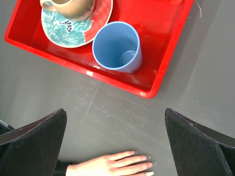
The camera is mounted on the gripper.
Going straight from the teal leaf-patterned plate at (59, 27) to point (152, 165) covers forty-four centimetres.
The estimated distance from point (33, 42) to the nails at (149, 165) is forty-eight centimetres.
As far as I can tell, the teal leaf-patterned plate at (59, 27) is forty-seven centimetres from the camera.
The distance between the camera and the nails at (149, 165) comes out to thirty-seven centimetres.
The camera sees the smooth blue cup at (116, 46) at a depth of thirty-seven centimetres.
